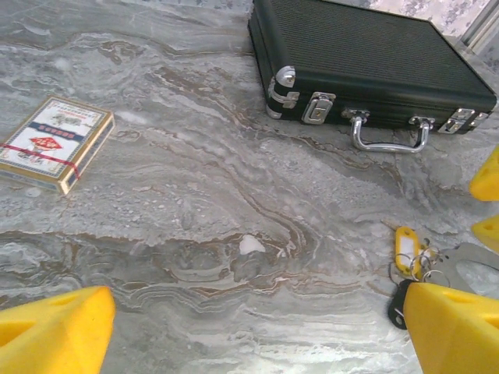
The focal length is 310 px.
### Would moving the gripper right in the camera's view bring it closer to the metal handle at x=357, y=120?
yes

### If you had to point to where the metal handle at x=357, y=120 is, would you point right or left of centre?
right

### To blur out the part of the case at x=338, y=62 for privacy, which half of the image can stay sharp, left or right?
left

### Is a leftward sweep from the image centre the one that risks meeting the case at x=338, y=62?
no

